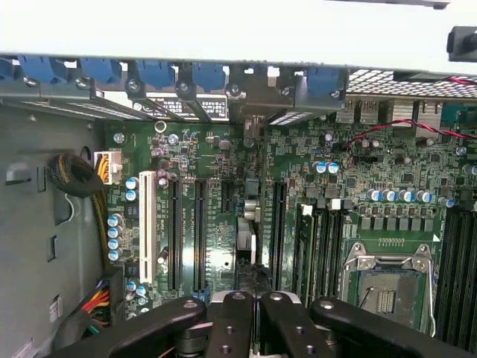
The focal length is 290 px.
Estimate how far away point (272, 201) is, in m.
0.232
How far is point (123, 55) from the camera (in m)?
0.076
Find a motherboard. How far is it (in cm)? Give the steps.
Pixel: (338, 212)
Opposite edges: (108, 202), (445, 222)
Size in the image = sqrt((445 - 108)**2 + (222 - 202)**2) = 338 px
Physical size ~ 27.5 cm
Distance = focal length * physical size / size in the image = 290 * 27.5 / 338 = 23.6 cm
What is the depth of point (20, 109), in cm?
14.3
